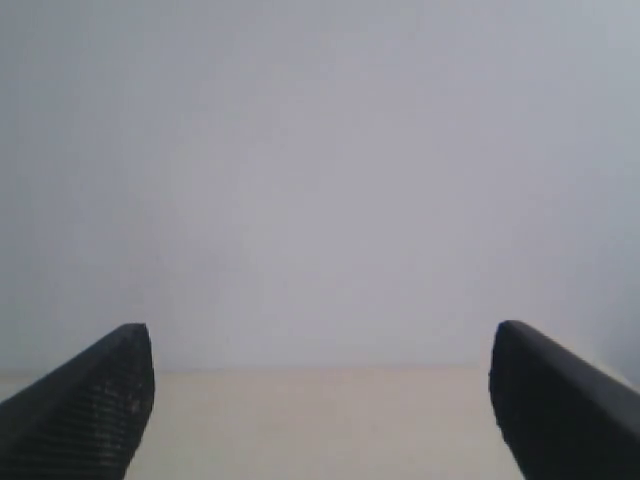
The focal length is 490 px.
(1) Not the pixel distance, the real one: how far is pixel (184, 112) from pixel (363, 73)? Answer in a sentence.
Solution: I'd say 23.6 cm.
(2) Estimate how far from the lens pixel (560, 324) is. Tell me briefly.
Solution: Roughly 72.2 cm from the viewpoint.
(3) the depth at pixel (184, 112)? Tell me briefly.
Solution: 63.9 cm or so.
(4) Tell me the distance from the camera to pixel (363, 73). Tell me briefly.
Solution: Maybe 63.0 cm.
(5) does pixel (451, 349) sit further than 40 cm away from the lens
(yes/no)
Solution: Yes
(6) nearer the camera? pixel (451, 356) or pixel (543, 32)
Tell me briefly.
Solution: Should be pixel (543, 32).
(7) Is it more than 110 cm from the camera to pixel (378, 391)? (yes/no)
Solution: No
